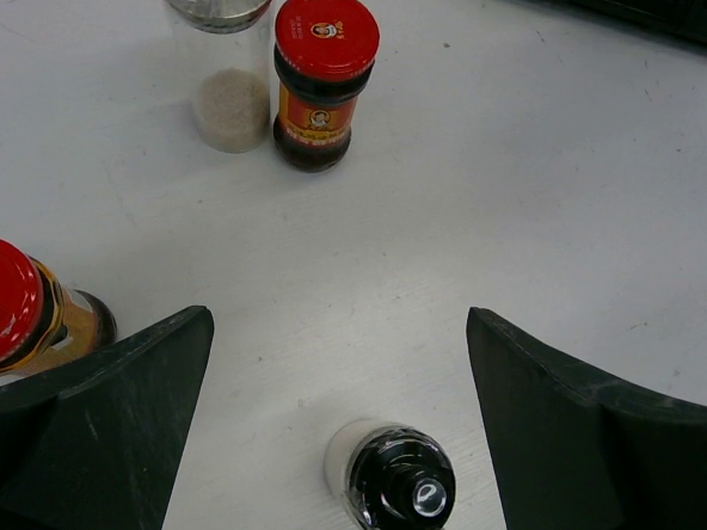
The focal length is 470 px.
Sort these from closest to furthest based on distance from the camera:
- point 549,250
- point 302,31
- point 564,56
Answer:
point 302,31
point 549,250
point 564,56

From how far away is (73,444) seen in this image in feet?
0.254

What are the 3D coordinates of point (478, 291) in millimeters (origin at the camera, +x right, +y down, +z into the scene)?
(107, 23, 402)

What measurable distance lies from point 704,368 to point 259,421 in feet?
1.281

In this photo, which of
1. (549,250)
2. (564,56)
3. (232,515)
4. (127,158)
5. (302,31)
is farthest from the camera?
(564,56)

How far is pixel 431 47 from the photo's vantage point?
1.552 ft

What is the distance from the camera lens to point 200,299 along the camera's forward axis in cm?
36.2

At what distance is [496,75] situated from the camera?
1.560 feet

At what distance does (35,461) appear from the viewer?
68 mm

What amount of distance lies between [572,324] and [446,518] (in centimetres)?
25.2

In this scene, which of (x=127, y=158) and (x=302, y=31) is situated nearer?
(x=302, y=31)

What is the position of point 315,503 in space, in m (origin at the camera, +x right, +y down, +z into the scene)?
(-0.027, 0.170, 0.333)

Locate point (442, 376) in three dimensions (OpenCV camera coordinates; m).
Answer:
(0.071, 0.089, 0.375)

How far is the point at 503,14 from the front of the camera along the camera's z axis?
0.502 metres

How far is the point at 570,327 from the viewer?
0.406 meters

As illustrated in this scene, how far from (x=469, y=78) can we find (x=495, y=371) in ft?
1.369

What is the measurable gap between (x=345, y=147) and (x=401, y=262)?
0.108 metres

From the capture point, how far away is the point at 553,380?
0.087m

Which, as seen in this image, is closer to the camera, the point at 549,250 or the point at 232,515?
the point at 232,515

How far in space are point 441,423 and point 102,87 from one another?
1.307 feet

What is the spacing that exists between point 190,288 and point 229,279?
1.20 inches

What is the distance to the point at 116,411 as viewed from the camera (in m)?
0.091

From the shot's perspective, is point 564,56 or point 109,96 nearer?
point 109,96
